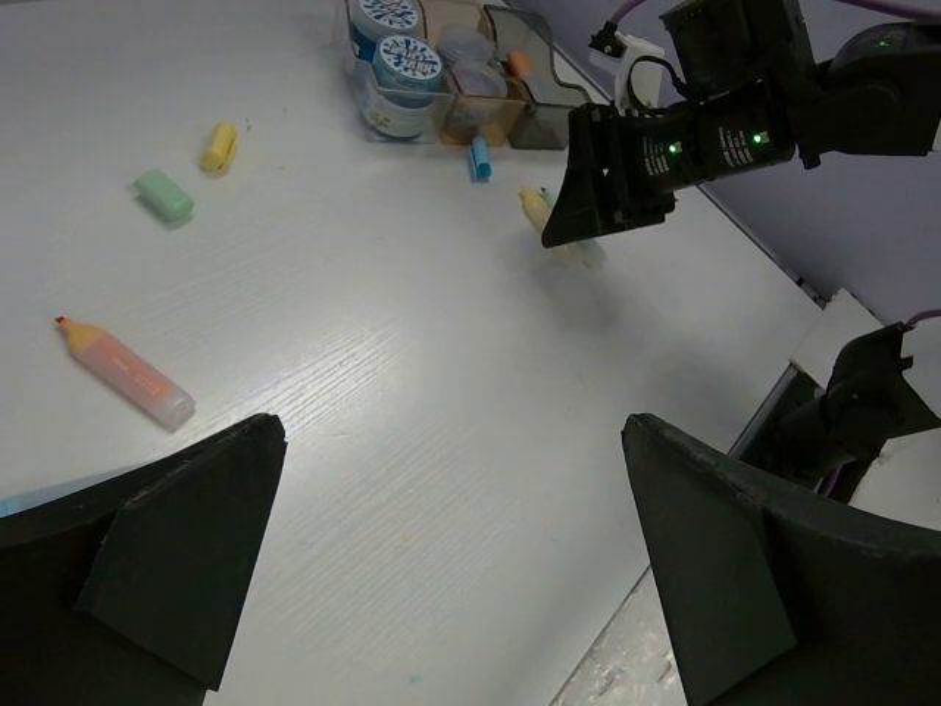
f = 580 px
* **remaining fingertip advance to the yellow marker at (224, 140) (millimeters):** 353
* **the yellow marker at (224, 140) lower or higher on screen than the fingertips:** higher
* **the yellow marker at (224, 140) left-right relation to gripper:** left
